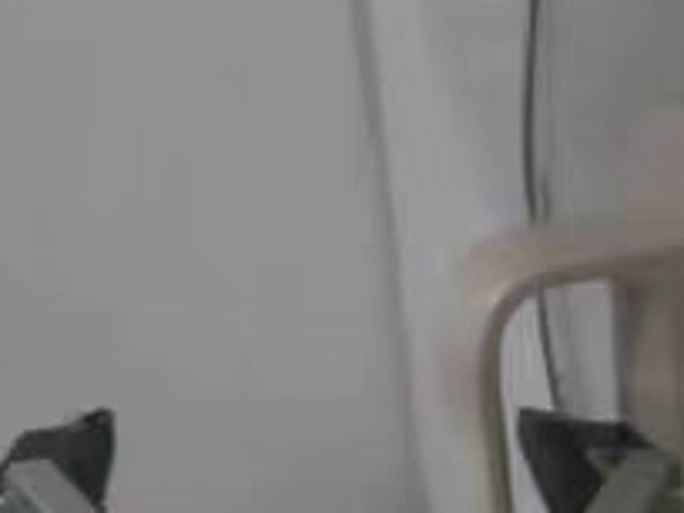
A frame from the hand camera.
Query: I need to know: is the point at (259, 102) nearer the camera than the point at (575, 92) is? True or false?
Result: false
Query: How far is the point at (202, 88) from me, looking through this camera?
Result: 55.6 centimetres
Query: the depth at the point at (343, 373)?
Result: 61.4 centimetres
